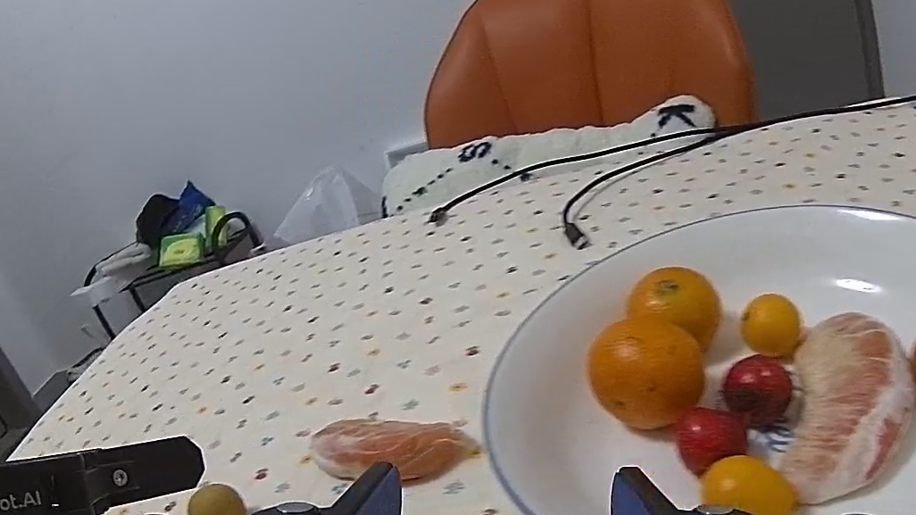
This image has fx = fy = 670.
direction to move the peeled segment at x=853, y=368 to reach the small orange fruit at x=645, y=363, left or right: left
For the peeled segment to get to the red fruit at x=709, y=436, it must be dragged across the image to the left.
